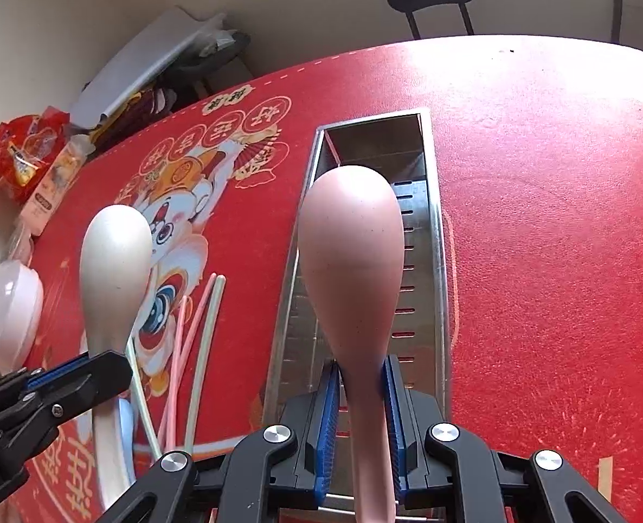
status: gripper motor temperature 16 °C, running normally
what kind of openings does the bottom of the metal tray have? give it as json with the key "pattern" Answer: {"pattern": "rows of narrow slots"}
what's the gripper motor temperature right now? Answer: 16 °C
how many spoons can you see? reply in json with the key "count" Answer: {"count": 2}
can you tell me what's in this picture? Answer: black and blue gripper jaws hold a pink spoon over a slotted metal tray on a red table, with a white spoon and some thin pink and pale green sticks off to the left.
Given pixel column 613, row 247 and the white spoon @ column 116, row 265, return the one farther from the camera. Answer: Pixel column 613, row 247
